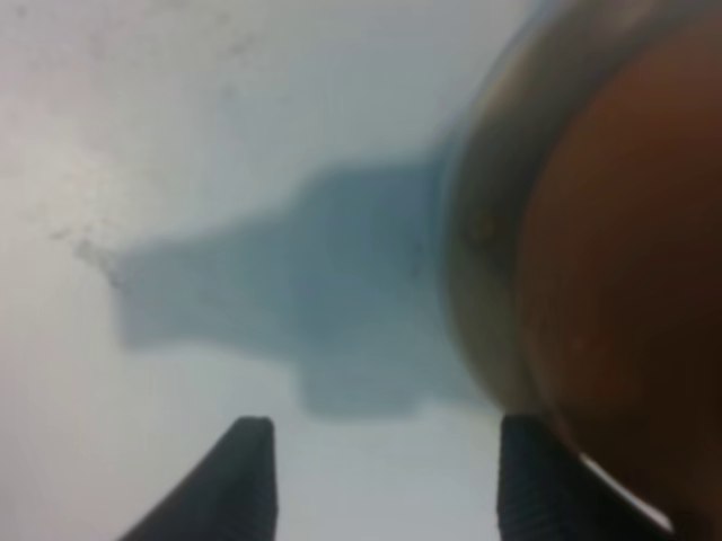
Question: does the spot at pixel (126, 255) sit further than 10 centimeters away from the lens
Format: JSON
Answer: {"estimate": true}

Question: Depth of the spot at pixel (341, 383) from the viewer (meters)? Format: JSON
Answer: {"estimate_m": 0.156}

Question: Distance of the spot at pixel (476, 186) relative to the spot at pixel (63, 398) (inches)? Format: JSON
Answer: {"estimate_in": 4.0}

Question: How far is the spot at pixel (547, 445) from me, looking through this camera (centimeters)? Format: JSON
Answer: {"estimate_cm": 10.8}

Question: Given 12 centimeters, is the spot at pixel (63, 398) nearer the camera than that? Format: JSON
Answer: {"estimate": false}

